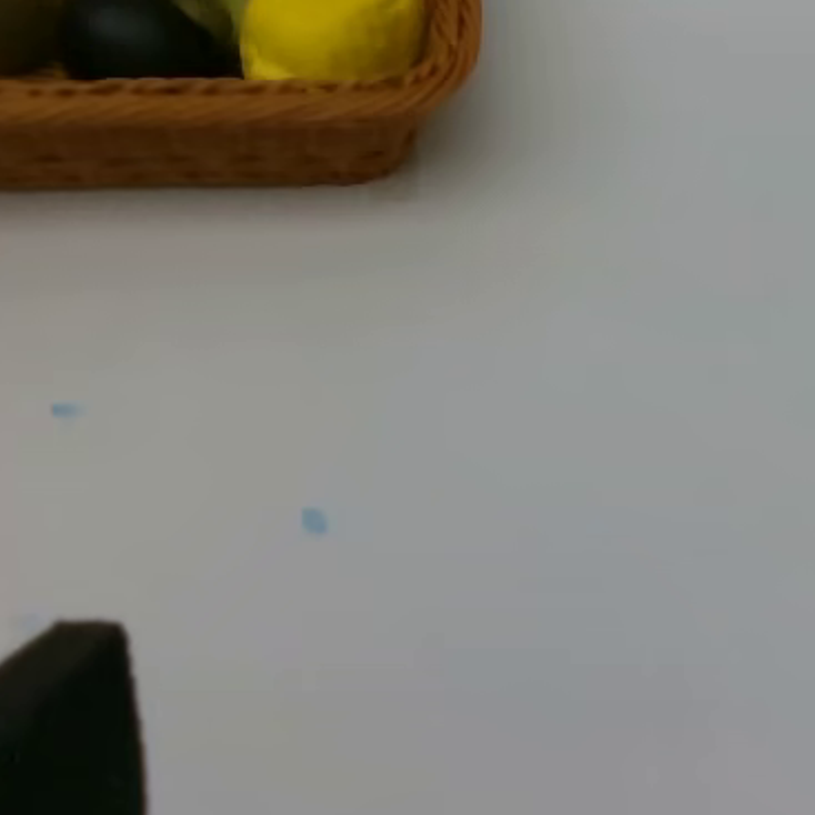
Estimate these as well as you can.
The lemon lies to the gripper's left.
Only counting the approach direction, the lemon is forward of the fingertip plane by 417 mm.
